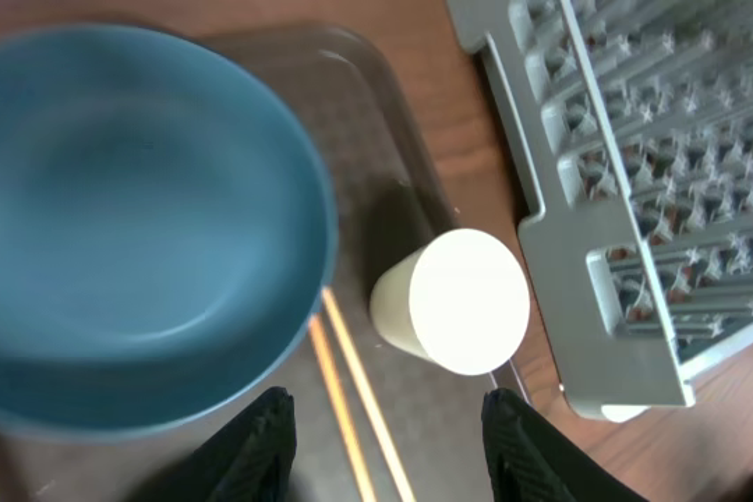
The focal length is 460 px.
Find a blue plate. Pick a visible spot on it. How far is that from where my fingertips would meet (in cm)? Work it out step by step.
Where the fingertips would meet: at (382, 411), depth ≈ 9.5 cm
Blue plate: at (137, 214), depth ≈ 26.2 cm
Forward = object depth - fingertip depth = 26.2 - 9.5 = 16.7 cm
Right of the fingertips ≈ -14.4 cm
Down from the fingertips ≈ -5.5 cm
Total distance = √(forward² + right² + down²) = √(16.7² + (-14.4)² + (-5.5)²) = 22.7 cm
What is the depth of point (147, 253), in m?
0.261
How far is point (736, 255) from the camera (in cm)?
44.5
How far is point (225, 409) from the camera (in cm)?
26.4
